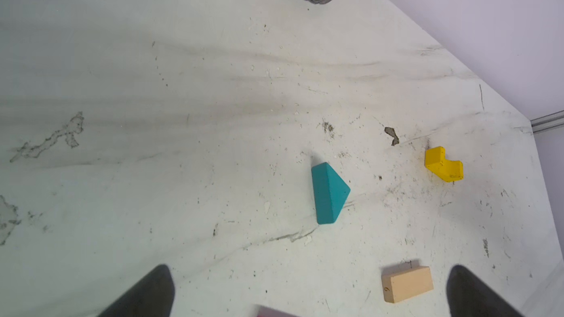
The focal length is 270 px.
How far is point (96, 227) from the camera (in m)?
0.194
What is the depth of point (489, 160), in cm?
57.3
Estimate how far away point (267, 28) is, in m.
0.338
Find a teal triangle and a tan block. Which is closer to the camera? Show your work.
Teal triangle: pixel (332, 189), depth ~ 28.3 cm
Tan block: pixel (405, 284), depth ~ 32.0 cm
Depths: 28.3 < 32.0
Answer: teal triangle
